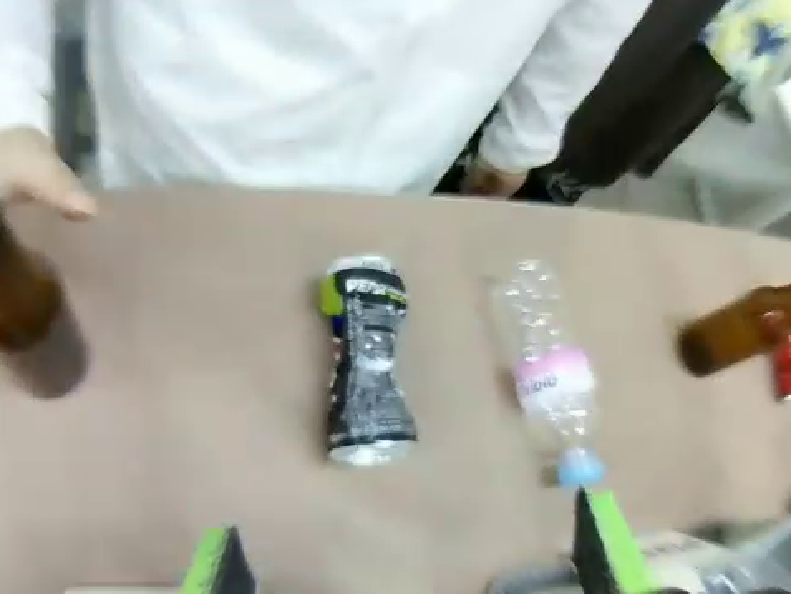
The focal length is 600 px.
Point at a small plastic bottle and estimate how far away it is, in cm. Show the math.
Pixel: (551, 367)
Endpoints: (516, 387), (587, 363)
Span in pixels = sqrt((587 - 516)^2 + (387 - 363)^2) = 75 px
True span ≈ 5.5 cm
Distance = focal length * true span / span in pixels = 600 * 5.5 / 75 = 44.0 cm
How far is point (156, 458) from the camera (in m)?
0.360
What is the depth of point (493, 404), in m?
0.448
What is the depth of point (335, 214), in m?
0.455
